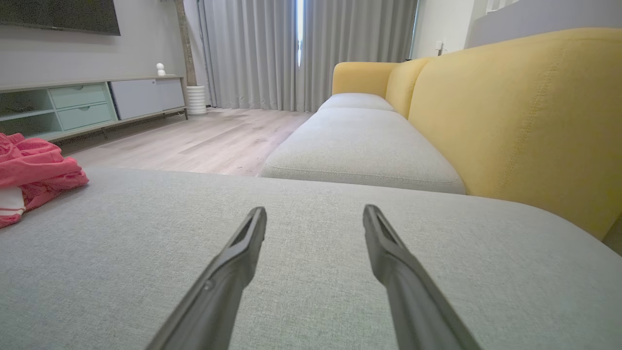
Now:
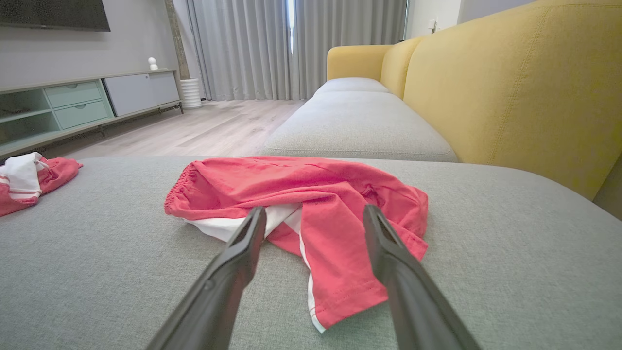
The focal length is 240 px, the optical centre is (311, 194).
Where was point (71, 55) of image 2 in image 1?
[79, 56]
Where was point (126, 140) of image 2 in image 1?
[127, 144]
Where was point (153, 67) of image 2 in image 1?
[161, 72]
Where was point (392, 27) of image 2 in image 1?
[399, 45]
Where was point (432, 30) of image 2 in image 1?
[439, 51]
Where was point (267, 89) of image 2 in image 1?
[272, 99]
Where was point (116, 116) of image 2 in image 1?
[120, 120]
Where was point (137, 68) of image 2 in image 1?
[145, 73]
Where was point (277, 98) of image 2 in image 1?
[281, 109]
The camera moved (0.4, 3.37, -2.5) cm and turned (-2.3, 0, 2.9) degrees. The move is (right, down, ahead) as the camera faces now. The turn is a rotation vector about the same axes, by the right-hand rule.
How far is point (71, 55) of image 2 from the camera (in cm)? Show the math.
In image 1: (79, 56)
Lens distortion: too large to triangulate
Depth by eye ≈ 191.4 cm
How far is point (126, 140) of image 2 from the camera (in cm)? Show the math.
In image 1: (127, 144)
Lens distortion: small
Corrected for the turn = (127, 144) rotated by (2.3, 0, -2.9) degrees = (123, 143)
Disparity in x = 123 − 126 = -3 px, too small to triangulate
Depth by eye ≈ 199.2 cm
